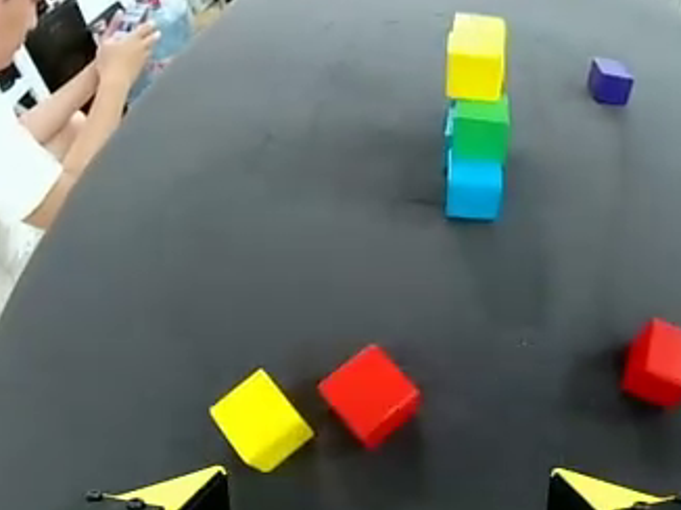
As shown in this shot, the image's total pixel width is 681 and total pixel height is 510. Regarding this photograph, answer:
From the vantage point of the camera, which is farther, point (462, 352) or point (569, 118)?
point (569, 118)

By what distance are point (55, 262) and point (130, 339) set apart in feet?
0.400

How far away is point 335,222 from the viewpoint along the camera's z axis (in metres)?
0.269

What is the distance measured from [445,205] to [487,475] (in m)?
0.153

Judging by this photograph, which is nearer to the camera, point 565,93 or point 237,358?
point 237,358

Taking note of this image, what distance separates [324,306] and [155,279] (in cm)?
11.6

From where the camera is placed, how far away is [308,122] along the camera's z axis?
0.336 meters

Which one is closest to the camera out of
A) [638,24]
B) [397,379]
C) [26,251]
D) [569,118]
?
[397,379]

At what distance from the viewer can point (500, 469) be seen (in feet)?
0.557

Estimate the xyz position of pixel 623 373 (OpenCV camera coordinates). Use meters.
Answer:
(0.144, 0.057, 0.185)

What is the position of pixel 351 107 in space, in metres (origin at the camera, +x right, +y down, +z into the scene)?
(0.007, -0.119, 0.341)

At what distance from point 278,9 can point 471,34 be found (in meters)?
0.374

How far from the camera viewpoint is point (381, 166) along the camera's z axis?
0.294 m

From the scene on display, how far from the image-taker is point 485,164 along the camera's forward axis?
0.238 metres

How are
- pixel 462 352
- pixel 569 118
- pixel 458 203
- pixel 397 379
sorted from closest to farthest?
pixel 397 379 → pixel 462 352 → pixel 458 203 → pixel 569 118

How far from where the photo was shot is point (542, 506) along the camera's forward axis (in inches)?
6.11

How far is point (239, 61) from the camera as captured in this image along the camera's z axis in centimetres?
42.4

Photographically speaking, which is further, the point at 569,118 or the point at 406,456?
the point at 569,118

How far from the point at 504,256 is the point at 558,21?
0.368 metres

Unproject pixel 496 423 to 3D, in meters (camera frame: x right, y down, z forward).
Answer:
(0.071, 0.077, 0.183)

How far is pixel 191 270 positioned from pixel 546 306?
209 millimetres

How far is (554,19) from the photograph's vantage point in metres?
0.421

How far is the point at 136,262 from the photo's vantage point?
278 millimetres
